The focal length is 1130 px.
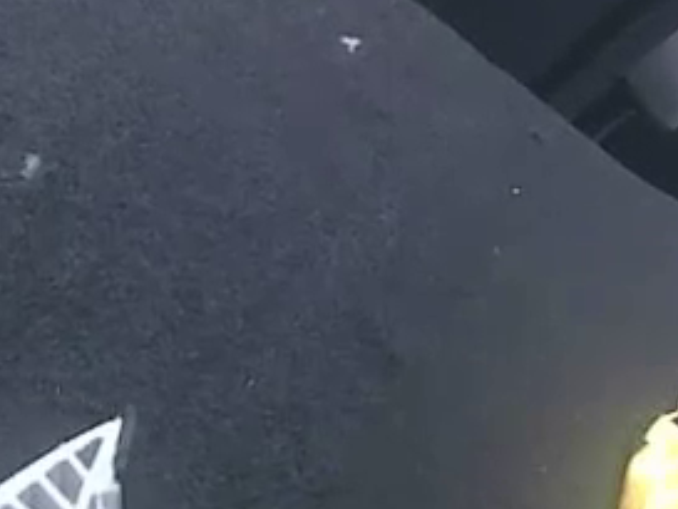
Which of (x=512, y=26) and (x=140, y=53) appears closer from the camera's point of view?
(x=140, y=53)

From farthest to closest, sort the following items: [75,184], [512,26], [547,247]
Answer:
[512,26], [547,247], [75,184]

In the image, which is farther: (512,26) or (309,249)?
(512,26)

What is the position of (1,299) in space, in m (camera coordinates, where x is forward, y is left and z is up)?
(0.236, 0.072, -0.010)

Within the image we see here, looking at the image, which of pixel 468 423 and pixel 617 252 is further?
pixel 617 252

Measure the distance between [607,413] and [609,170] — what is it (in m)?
0.125

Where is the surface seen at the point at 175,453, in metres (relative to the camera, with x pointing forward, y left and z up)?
(0.233, 0.034, -0.042)

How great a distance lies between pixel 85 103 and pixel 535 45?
467mm

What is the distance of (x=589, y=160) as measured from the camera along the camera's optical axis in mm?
414

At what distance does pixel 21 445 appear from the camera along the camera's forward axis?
215 millimetres

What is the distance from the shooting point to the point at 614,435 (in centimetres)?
31.6

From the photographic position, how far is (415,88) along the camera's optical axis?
0.387 m

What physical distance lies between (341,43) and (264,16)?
0.094ft

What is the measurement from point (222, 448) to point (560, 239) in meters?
0.166

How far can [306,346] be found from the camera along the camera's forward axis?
0.904 ft

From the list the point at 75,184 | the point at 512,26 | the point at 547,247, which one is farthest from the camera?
the point at 512,26

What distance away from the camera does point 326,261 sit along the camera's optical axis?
0.986 ft

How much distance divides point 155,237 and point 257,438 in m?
0.058

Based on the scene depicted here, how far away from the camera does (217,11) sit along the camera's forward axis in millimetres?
355

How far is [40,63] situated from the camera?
0.964 ft

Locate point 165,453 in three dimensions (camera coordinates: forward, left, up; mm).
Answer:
(232, 36, -41)

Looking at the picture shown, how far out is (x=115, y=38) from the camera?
1.044ft

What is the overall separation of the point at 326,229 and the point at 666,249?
0.483 ft
